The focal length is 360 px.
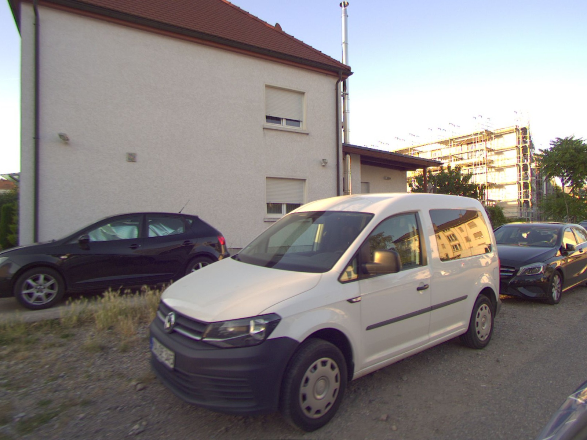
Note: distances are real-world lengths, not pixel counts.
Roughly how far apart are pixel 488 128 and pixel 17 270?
4803 centimetres

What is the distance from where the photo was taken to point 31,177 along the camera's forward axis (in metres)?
7.77

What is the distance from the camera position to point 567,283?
6985 millimetres

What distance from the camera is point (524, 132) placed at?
4389 centimetres

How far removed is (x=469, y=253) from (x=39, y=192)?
27.3ft

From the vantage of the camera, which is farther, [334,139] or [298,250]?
[334,139]

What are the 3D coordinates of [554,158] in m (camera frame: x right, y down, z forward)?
(15.50, -3.49, 21.88)

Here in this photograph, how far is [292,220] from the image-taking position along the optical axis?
417cm

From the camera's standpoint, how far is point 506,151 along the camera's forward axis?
1752 inches

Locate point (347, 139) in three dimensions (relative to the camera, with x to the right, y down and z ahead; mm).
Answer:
(1868, -2660, 12462)

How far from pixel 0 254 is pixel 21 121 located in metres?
3.80

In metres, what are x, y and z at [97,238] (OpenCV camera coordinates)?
(-3.21, 0.30, 5.93)

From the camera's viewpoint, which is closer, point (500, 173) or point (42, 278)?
point (42, 278)

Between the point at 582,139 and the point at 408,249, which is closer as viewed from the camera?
the point at 408,249

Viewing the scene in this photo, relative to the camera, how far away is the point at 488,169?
4613cm

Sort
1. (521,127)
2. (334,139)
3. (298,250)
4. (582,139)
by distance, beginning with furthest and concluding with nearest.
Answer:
1. (521,127)
2. (582,139)
3. (334,139)
4. (298,250)

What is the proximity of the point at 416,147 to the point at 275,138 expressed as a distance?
154 feet

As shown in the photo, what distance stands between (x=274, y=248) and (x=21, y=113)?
7217 millimetres

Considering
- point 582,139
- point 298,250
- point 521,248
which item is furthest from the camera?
point 582,139

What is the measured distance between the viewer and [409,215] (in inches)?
146

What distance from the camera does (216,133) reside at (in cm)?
987

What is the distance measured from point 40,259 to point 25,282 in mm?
380

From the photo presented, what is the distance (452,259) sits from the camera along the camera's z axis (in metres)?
3.88
